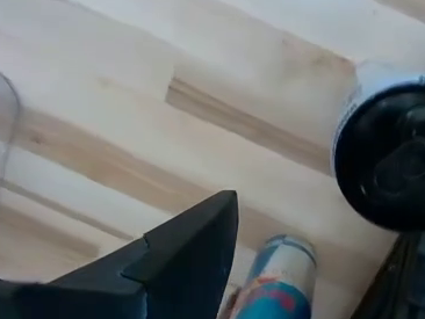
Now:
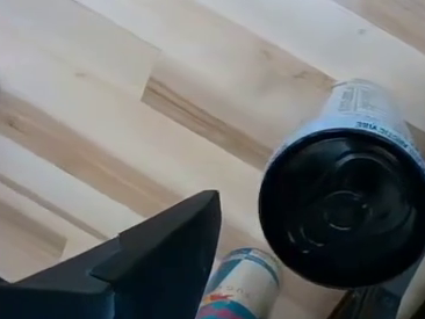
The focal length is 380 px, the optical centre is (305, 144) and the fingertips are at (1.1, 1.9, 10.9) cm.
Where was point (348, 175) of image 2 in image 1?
[416, 127]
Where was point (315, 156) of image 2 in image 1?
[384, 111]
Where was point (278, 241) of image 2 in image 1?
[353, 197]
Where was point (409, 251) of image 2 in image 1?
out of view
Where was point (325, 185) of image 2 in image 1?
[396, 138]
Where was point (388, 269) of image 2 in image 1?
out of view
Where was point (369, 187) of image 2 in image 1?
out of view
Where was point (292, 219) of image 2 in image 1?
[365, 174]
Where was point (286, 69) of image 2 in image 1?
[304, 55]
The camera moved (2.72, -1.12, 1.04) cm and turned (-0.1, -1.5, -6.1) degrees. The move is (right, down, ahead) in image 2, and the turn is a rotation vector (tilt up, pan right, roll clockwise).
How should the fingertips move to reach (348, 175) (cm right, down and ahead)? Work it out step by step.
In image 1: (416, 127)
Lens distortion: small
Corrected for the turn = (416, 127) rotated by (0.1, 1.5, 6.1) degrees = (428, 139)
Parallax in x = 428 - 348 = 80 px
Pixels from centre = 428 - 305 = 123 px
Depth = (focal length × move right - pixels from centre × move ahead) / parallax = (380 × 2.72 - 123 × 1.04) / 80 = (1033.6 - 127.92) / 80 = 905.68 / 80 = 11.3 cm
Right of the camera = (x - centre x) × depth / focal length = (348 - 305) × 11.3 / 380 = 1.3 cm
Down from the camera = (y - centre y) × depth / focal length = (175 - 144) × 11.3 / 380 = 0.9 cm
Offset = (right, down, depth) - fingertips = (1.3, 0.9, 11.3) - (1.1, 1.9, 10.9) = (0.2, -1.0, 0.4) cm
Between the fingers? maybe
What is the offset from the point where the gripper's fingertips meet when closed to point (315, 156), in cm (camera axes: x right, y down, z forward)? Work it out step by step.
In image 1: (384, 111)
Lens distortion: small
Corrected for the turn = (384, 111) rotated by (0.1, 1.5, 6.1) degrees = (398, 119)
Parallax in x = 398 - 315 = 83 px
Pixels from centre = 398 - 305 = 93 px
Depth = (focal length × move right - pixels from centre × move ahead) / parallax = (380 × 2.72 - 93 × 1.04) / 83 = (1033.6 - 96.72) / 83 = 936.88 / 83 = 11.3 cm
Right of the camera = (x - centre x) × depth / focal length = (315 - 305) × 11.3 / 380 = 0.3 cm
Down from the camera = (y - centre y) × depth / focal length = (156 - 144) × 11.3 / 380 = 0.4 cm
Offset = (right, down, depth) - fingertips = (0.3, 0.4, 11.3) - (1.1, 1.9, 10.9) = (-0.8, -1.5, 0.4) cm
Between the fingers? maybe
